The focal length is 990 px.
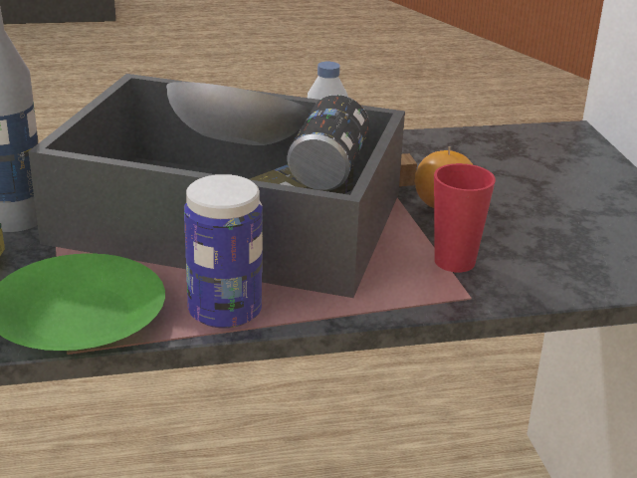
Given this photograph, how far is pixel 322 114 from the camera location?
3.785ft

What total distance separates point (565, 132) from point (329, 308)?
62.1cm

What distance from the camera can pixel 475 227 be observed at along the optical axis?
112.1 centimetres

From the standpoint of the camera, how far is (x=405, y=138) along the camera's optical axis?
148.1cm

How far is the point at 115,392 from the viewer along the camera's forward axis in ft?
6.492

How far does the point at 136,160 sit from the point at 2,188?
238 mm

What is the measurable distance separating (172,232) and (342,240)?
0.198 meters

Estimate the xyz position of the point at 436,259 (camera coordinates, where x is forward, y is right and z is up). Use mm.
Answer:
(1163, 138, -24)

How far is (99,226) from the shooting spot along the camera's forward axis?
45.04 inches

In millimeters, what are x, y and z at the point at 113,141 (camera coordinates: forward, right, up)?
(1303, -267, 127)

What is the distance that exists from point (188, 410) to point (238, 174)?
2.423 ft

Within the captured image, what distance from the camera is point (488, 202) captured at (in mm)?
1114

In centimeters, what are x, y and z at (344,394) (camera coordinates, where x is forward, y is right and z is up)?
(199.4, 5.3, -31.3)

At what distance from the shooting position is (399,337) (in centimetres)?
106.5

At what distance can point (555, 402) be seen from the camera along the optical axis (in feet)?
5.778

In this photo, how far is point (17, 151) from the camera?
1160 millimetres

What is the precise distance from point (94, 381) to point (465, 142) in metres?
0.956
